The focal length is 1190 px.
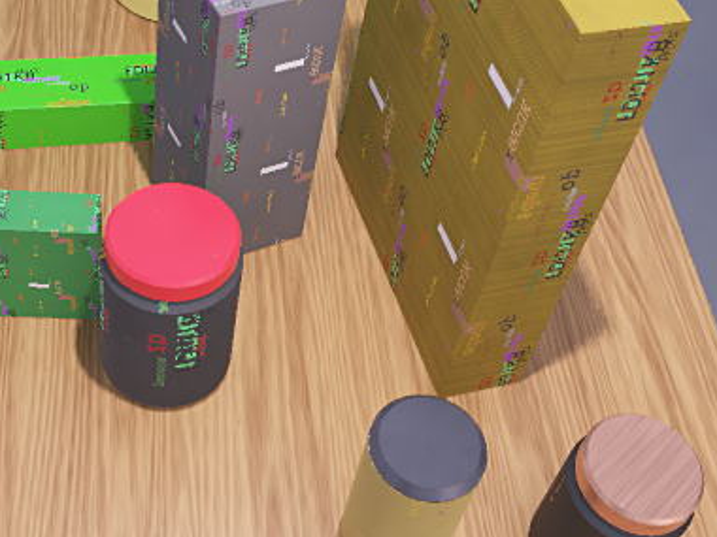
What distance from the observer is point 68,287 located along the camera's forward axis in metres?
0.665

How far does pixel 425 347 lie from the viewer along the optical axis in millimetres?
702

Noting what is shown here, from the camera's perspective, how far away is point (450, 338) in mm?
664

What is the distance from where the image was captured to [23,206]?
2.076ft

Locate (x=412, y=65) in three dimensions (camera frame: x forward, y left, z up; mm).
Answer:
(650, -29, 112)

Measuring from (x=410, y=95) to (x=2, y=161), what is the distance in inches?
10.87

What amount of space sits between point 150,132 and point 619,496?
390mm

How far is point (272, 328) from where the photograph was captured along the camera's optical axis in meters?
0.708

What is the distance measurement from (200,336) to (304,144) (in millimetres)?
137

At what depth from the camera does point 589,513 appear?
1.891ft

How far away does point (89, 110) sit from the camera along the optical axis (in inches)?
29.55

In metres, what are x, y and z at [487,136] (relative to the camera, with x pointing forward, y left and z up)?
(0.576, -0.062, 0.064)

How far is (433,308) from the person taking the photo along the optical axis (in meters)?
0.680

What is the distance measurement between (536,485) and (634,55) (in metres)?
0.271
